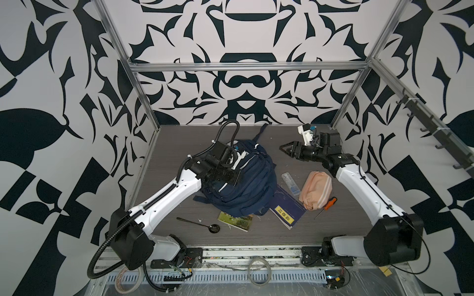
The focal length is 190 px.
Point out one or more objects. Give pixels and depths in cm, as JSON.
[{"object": "black metal spoon", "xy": [215, 228], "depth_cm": 80.7}, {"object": "white slotted cable duct", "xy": [288, 276], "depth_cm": 71.7}, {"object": "green lit circuit board", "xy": [335, 279], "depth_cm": 71.5}]
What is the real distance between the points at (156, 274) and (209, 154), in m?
0.530
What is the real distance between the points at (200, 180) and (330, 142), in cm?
44.1
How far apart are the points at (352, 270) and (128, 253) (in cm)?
78.8
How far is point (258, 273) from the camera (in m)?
0.724
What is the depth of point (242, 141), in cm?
106.6
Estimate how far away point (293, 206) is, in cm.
88.6
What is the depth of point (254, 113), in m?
1.226
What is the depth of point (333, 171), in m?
0.596
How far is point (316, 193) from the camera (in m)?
0.907
